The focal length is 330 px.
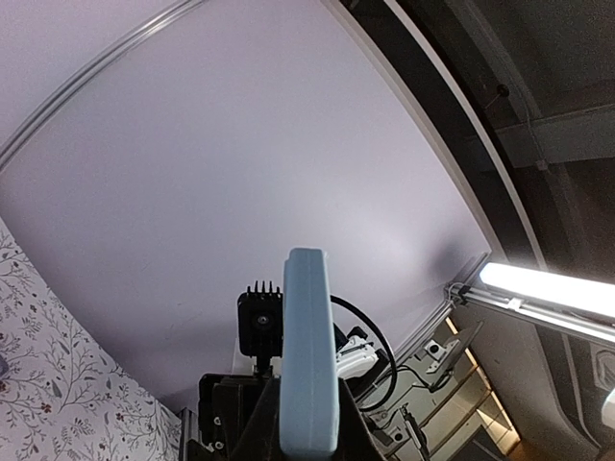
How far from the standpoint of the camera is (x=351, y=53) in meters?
0.754

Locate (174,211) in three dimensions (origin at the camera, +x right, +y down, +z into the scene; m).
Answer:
(-0.273, -0.030, 0.650)

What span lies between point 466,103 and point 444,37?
677 mm

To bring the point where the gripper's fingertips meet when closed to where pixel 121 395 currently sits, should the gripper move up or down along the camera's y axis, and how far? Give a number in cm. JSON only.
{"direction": "down", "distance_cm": 27.3}

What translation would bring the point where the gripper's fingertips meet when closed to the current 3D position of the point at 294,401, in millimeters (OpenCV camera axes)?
(-2, -15, -31)

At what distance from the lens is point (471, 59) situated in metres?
1.985

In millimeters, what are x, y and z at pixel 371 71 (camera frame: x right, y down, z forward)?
(172, -399, 771)

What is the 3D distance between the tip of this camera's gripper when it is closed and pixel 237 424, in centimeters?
12.6

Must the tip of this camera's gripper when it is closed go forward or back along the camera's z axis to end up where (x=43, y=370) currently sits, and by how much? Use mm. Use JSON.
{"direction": "forward", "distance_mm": 267}

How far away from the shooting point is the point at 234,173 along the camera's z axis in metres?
0.684

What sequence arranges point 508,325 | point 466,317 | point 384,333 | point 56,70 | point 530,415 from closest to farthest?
1. point 56,70
2. point 384,333
3. point 466,317
4. point 508,325
5. point 530,415

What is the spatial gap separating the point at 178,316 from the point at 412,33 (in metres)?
2.002

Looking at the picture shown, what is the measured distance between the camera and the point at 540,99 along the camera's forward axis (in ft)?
5.725

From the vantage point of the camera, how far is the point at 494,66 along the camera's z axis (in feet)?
6.105

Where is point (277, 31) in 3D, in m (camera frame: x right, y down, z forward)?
(-0.066, -0.471, 0.695)

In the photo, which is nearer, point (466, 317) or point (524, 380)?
point (466, 317)

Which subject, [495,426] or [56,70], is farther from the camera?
[495,426]

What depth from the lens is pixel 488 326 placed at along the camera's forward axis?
144.45 inches

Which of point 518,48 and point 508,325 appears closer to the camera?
point 518,48

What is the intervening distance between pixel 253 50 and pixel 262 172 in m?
0.294

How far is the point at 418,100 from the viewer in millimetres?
2508

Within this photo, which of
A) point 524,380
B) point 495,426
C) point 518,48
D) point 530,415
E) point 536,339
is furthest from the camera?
point 495,426

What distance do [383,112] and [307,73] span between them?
21.7 centimetres

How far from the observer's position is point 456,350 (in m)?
0.731

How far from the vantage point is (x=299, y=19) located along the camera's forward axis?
71.0 centimetres

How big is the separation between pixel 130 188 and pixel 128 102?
192 millimetres

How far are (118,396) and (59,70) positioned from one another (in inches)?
26.56
